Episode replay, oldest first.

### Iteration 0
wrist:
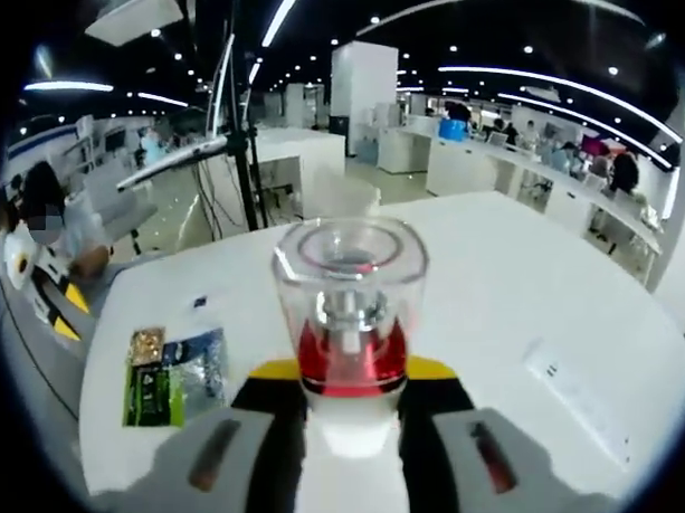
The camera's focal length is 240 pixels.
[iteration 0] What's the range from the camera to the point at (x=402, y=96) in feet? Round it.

14


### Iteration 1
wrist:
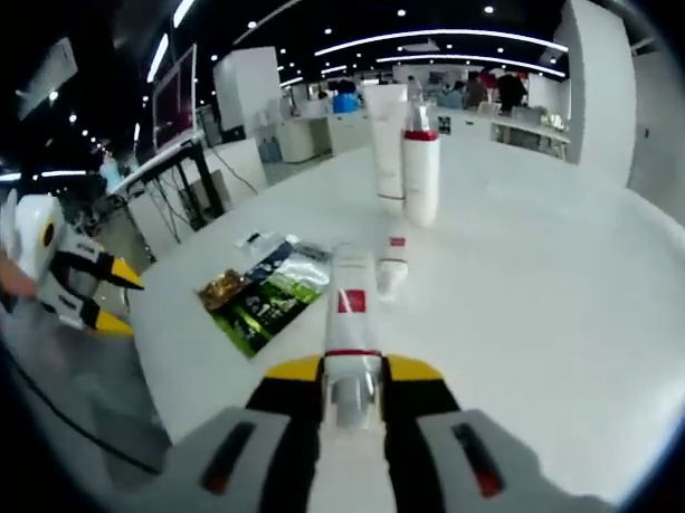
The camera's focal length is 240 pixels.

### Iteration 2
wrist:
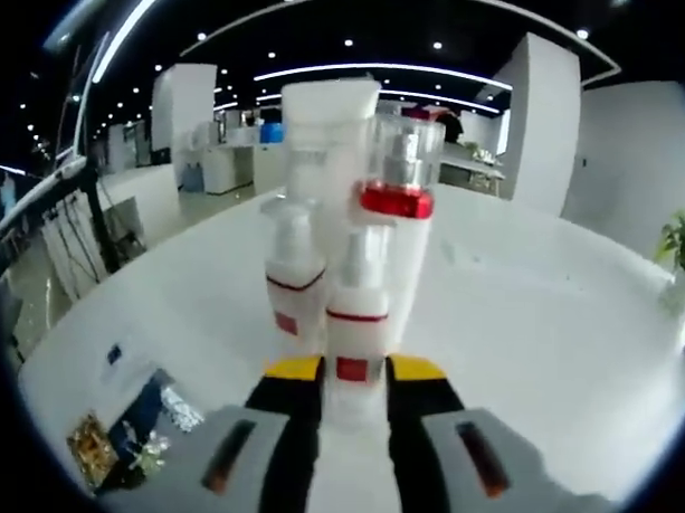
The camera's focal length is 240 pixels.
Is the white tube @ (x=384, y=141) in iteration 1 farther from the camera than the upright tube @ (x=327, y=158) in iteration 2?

yep

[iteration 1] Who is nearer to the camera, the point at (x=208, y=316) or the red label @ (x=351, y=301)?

red label @ (x=351, y=301)

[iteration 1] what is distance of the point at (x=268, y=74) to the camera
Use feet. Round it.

11

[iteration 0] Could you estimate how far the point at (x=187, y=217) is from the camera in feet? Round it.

8

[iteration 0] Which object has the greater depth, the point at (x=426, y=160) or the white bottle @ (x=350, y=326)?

point at (x=426, y=160)

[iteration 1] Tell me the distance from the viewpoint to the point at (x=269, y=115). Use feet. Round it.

11

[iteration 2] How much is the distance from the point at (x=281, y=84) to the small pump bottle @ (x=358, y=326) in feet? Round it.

19

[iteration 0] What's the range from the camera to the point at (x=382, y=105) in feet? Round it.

11

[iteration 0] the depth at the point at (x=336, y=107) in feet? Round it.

13

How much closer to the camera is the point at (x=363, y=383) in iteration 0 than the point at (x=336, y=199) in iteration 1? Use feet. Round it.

1

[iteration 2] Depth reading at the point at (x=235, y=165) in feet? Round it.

10

